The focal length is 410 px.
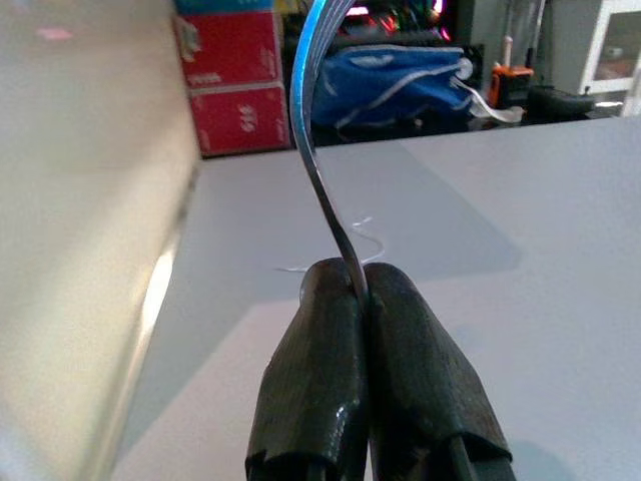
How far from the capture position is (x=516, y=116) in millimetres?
777

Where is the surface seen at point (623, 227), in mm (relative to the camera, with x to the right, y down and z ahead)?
(295, -12, 399)

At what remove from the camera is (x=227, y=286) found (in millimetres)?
344

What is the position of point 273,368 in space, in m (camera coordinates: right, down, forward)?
(-0.008, 0.021, 0.067)

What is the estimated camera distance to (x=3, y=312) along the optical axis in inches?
6.30

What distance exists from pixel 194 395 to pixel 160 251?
17.0 centimetres

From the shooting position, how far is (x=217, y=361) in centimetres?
27.1

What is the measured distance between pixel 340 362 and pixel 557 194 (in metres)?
0.497

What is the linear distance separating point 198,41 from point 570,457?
62.5cm

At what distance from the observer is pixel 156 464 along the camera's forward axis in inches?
8.27

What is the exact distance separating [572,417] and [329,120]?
636 millimetres

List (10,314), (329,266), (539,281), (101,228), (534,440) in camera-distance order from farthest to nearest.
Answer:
(539,281) > (101,228) > (534,440) > (10,314) > (329,266)

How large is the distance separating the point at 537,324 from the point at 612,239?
16.4 centimetres

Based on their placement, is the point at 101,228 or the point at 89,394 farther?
the point at 101,228

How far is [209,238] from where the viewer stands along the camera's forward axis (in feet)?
1.362

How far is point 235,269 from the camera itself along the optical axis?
36.7 centimetres

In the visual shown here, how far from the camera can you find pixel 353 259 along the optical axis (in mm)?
83

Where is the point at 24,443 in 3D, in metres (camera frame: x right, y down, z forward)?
(-0.119, 0.081, 0.162)

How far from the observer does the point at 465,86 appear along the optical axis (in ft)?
2.482

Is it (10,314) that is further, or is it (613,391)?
(613,391)

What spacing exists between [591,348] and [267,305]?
8.93 inches

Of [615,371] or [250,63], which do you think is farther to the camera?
[250,63]

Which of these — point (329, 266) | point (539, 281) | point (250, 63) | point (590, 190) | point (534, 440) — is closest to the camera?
point (329, 266)
